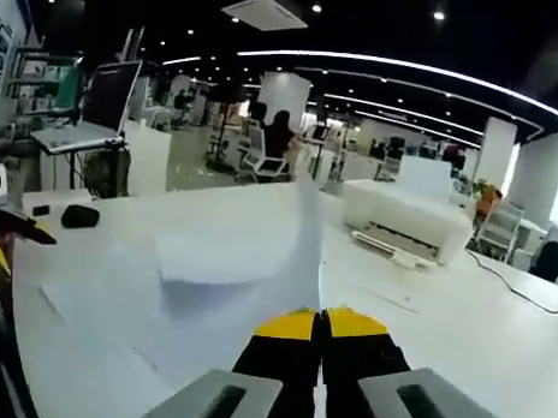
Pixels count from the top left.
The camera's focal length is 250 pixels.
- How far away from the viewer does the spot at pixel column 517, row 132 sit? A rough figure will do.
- 355cm.
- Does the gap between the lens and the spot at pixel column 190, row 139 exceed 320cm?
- Yes.
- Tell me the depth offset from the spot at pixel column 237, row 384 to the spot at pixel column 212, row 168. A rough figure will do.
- 444cm.
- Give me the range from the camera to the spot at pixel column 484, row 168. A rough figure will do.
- 396cm.
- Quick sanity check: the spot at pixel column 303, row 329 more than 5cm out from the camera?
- Yes.
